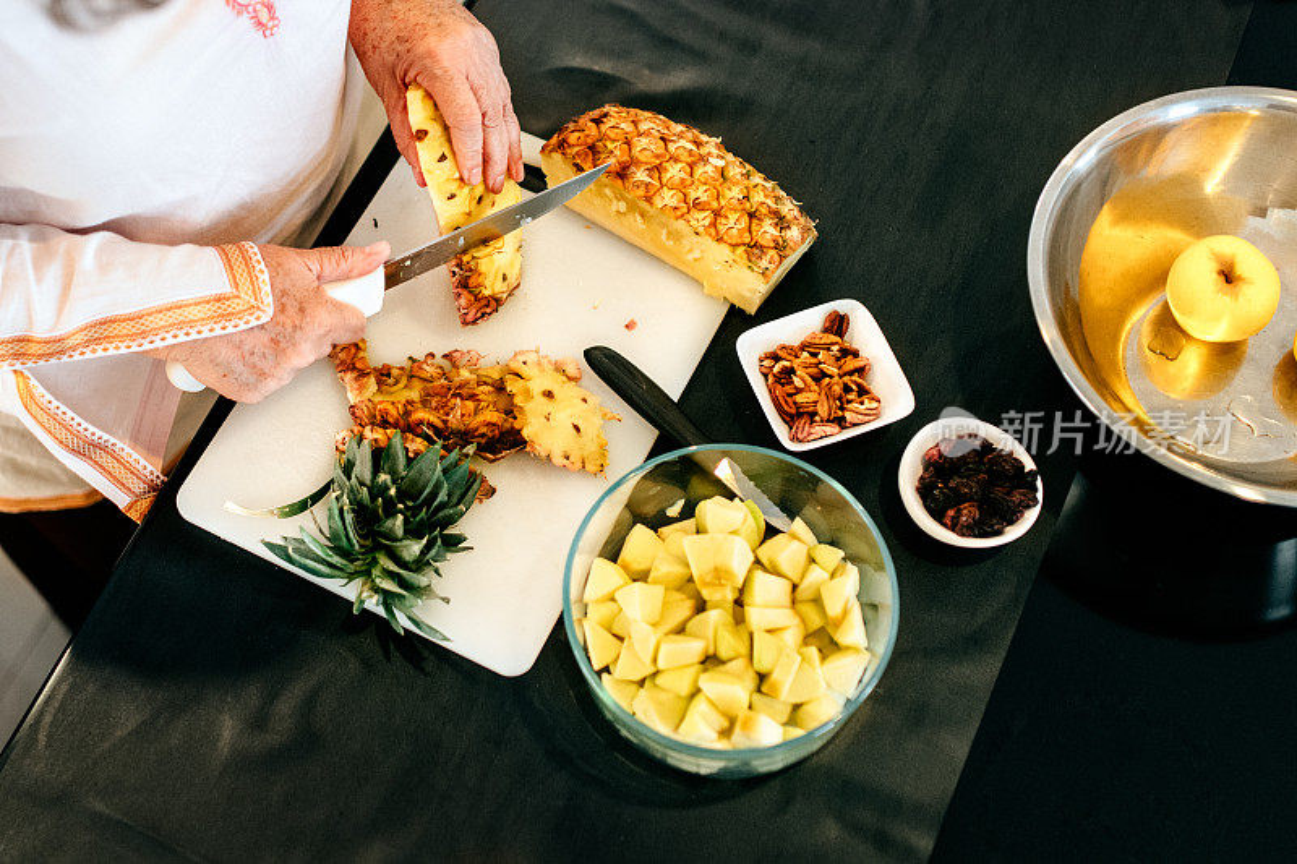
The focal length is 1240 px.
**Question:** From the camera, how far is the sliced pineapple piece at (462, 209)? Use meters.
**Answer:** 0.810

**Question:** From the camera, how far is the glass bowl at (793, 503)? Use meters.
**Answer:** 0.753

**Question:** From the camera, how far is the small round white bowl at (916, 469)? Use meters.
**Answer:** 0.759

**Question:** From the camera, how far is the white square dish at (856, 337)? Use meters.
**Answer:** 0.794

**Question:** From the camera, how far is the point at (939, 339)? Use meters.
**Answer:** 0.825

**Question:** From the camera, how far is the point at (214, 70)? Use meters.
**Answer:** 0.715

